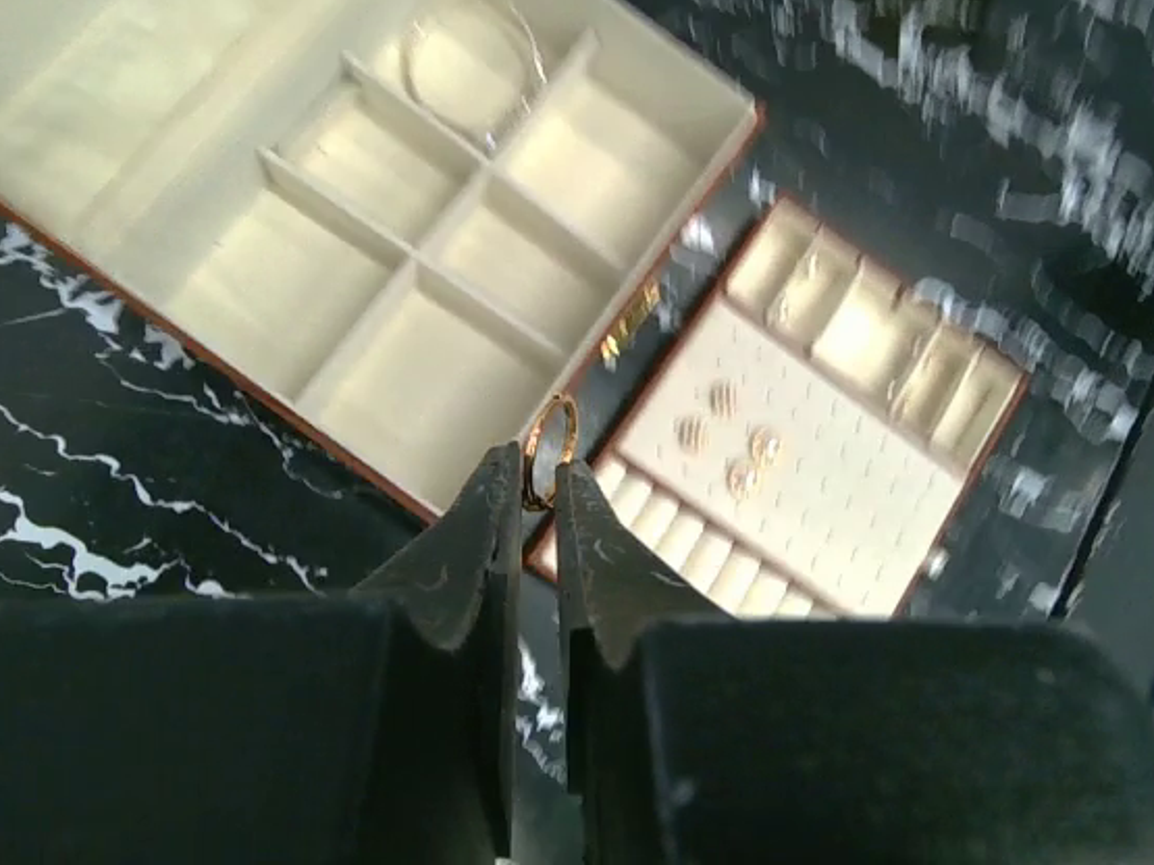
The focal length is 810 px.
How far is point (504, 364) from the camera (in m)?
0.38
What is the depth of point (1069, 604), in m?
0.40
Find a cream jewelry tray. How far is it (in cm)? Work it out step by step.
Pixel: (805, 443)
Edges: (677, 345), (939, 537)
Apparent span = sqrt((939 - 677)^2 + (537 - 345)^2) = 325 px
Actual span ≈ 15.2 cm
Distance from the camera = focal length * actual span / apparent span = 810 * 15.2 / 325 = 37.9 cm
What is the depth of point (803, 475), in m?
0.37
